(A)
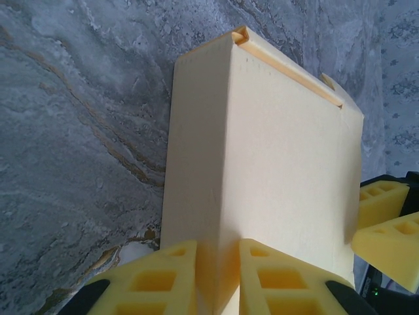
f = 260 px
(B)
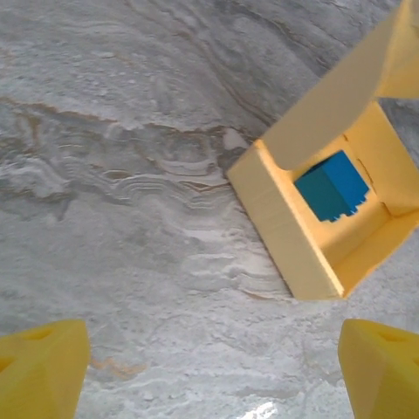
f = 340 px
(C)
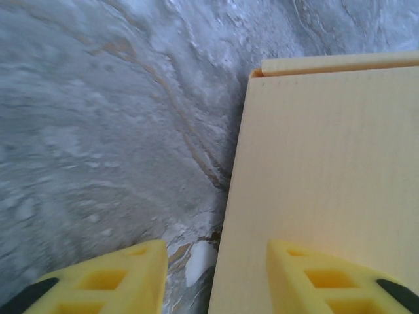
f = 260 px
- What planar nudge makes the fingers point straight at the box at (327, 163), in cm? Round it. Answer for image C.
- 4 centimeters to the right; 3 centimeters up.
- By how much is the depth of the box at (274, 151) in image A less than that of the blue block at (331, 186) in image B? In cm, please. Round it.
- 14 centimeters.
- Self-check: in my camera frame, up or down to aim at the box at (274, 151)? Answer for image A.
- Up.
